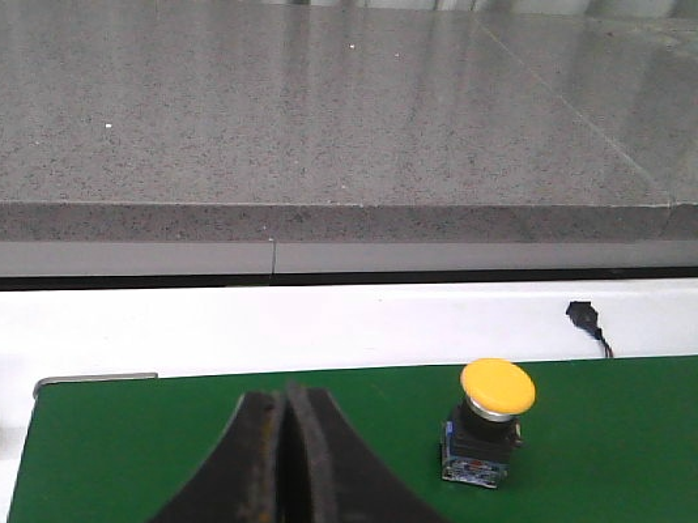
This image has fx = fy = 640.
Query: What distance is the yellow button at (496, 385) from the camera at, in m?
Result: 0.35 m
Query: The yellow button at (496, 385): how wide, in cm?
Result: 4 cm
